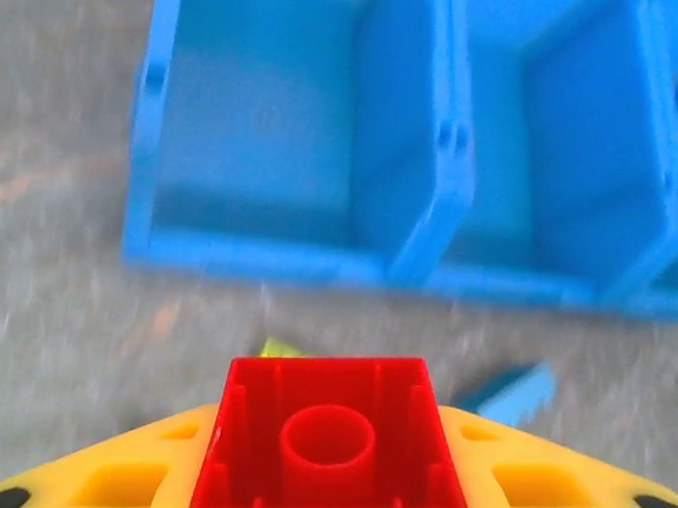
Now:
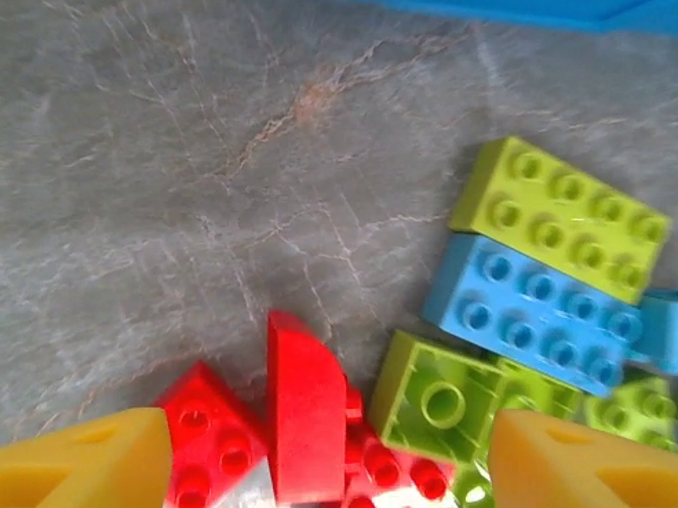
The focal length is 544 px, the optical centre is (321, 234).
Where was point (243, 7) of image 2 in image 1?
[127, 267]
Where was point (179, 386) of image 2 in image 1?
hidden
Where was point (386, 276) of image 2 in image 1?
hidden
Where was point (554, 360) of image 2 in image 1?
hidden
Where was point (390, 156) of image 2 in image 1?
[206, 349]
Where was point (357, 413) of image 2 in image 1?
hidden
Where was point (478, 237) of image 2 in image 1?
hidden
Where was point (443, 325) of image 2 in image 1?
hidden
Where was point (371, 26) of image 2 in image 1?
[199, 277]
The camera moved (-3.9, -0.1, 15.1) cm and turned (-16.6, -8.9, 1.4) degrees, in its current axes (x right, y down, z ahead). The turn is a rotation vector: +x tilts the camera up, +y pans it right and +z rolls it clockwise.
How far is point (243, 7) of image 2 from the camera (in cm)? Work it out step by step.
Same point in image 1: (127, 267)
Lens distortion: small
With the camera's turn undone = (127, 267) rotated by (16.6, 8.9, -1.4) degrees = (214, 112)
Parallax in y = 112 - 7 = 105 px
Pixels from centre = 112 - 234 = -122 px
Depth = (focal length · move down - pixels from centre · move ahead) / parallax = (544 · (-0.1) - (-122) · 15.1) / 105 = (-54.4 - (-1842.2)) / 105 = 1787.8 / 105 = 17.0 cm
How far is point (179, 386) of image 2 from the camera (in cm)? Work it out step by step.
Same point in image 1: hidden, so can't triangulate
Depth ≈ 15.8 cm
